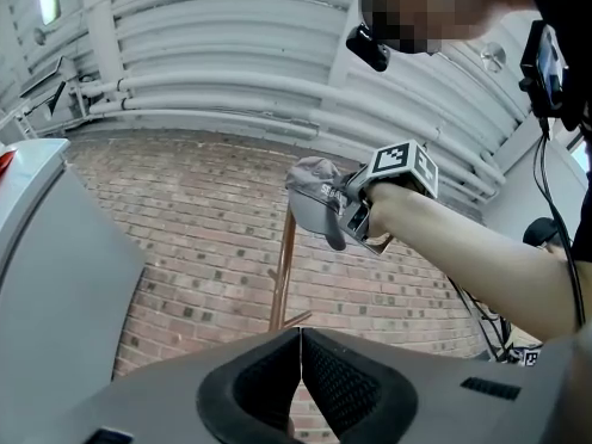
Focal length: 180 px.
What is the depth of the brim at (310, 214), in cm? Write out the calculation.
Actual size ~ 13.0 cm
Opposite edges: (289, 200), (343, 236)
Apparent size = sqrt((343 - 289)**2 + (236 - 200)**2) = 65 px
Depth = focal length * actual size / apparent size = 180 * 13.0 / 65 = 36.0 cm
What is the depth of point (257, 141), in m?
1.20
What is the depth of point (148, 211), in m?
0.78
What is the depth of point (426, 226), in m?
0.17
